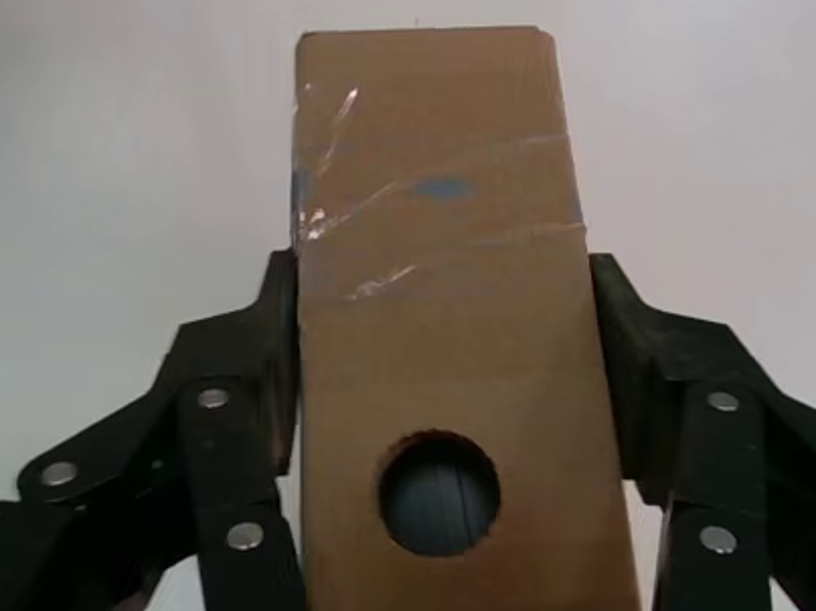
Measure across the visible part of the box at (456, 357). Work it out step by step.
True size ≈ 4.8 cm
Endpoints: (304, 362), (599, 354)
Size in the image = √((599 - 304)² + (362 - 354)²) = 295 px
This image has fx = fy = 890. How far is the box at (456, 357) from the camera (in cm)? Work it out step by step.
Distance from the camera = focal length × true size / size in the image = 890 × 4.8 / 295 = 14.5 cm
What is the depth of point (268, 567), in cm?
9.0
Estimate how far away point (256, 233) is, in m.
0.396
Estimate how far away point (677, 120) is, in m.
0.418
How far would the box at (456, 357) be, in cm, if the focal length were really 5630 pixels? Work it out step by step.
Distance from the camera = focal length × true size / size in the image = 5630 × 4.8 / 295 = 91.6 cm
